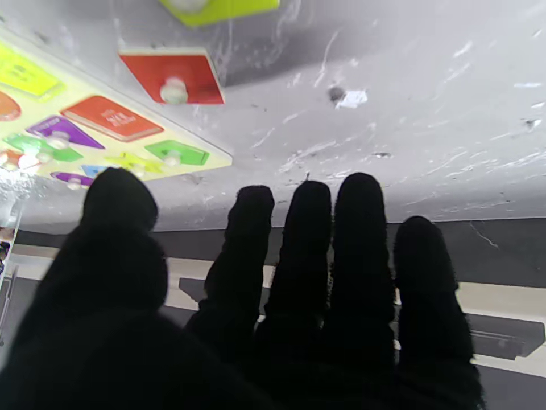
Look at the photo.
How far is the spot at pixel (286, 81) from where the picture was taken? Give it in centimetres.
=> 16cm
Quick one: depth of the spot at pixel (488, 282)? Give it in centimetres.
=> 41cm
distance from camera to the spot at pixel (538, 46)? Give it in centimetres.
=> 13cm
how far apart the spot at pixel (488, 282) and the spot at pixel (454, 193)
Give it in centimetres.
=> 16cm
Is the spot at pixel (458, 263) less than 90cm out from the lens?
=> yes
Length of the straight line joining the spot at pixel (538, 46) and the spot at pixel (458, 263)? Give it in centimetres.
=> 36cm
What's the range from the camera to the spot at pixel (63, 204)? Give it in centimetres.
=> 47cm
